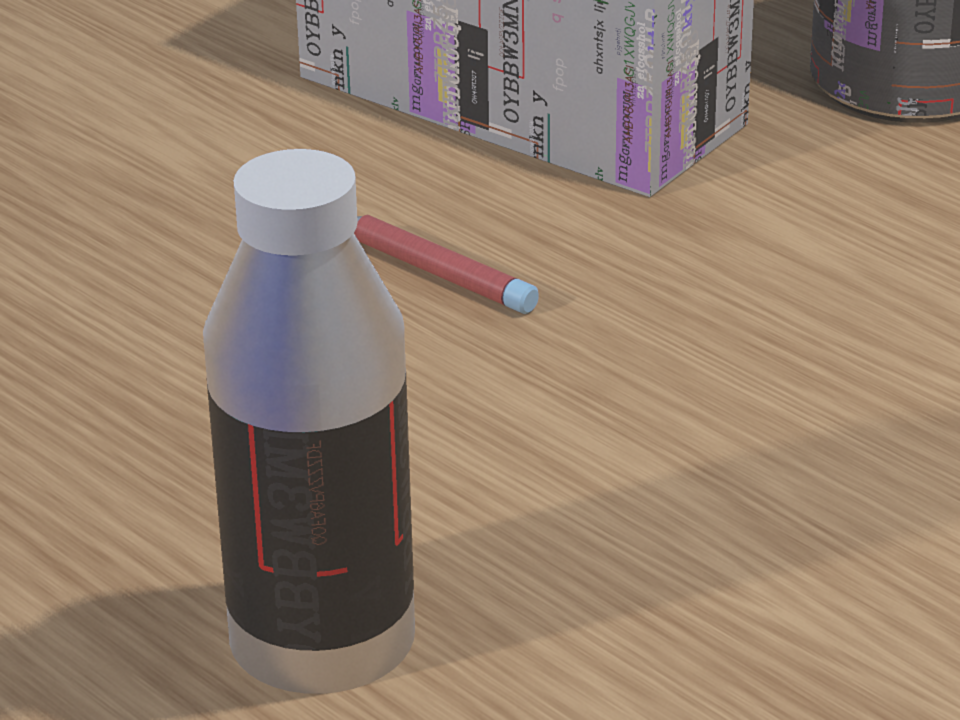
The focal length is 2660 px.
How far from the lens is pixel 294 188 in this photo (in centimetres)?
65.3

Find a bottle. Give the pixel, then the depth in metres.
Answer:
(310, 435), 0.668 metres

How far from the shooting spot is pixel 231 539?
2.296ft

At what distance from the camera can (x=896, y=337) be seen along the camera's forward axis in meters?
0.856

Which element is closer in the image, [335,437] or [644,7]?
[335,437]

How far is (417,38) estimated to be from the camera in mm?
964

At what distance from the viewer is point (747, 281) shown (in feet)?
2.906

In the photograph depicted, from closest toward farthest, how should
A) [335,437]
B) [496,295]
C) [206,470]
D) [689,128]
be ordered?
[335,437]
[206,470]
[496,295]
[689,128]

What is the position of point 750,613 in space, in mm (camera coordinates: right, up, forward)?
(75, -71, 741)

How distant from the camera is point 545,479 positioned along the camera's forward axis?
795 millimetres

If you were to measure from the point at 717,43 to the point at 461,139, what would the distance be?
10.1cm

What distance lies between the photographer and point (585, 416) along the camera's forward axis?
0.822m

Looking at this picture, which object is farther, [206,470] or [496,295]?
[496,295]

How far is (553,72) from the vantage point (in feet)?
3.058

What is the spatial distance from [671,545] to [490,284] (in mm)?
141

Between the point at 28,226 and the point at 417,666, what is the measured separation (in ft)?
0.903

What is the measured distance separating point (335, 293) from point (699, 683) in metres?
0.152

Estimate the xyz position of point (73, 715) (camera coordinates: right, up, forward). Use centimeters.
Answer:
(-10.8, -9.5, 70.9)
